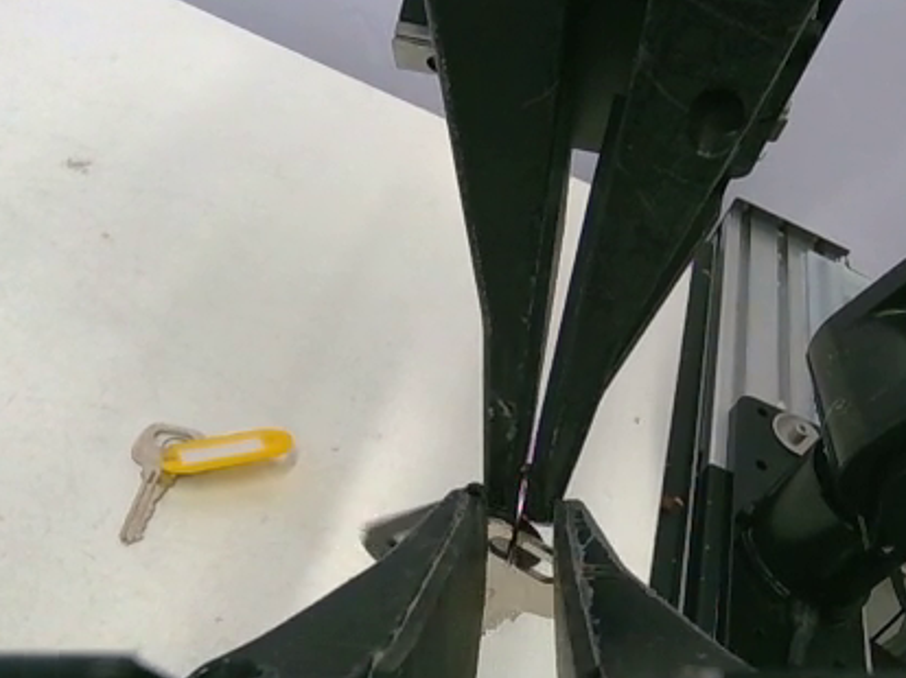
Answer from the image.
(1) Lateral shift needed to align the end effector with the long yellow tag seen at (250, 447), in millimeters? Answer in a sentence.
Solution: I need to move sideways to line up with the long yellow tag seen at (250, 447), and the move is 108 millimeters left.
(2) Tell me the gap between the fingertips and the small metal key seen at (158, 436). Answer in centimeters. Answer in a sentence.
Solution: Distance from the claw tips to the small metal key seen at (158, 436) is estimated at 23.2 centimeters.
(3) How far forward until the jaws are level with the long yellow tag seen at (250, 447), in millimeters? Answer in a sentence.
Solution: The axial distance from the jaws to the long yellow tag seen at (250, 447) is 114 millimeters.
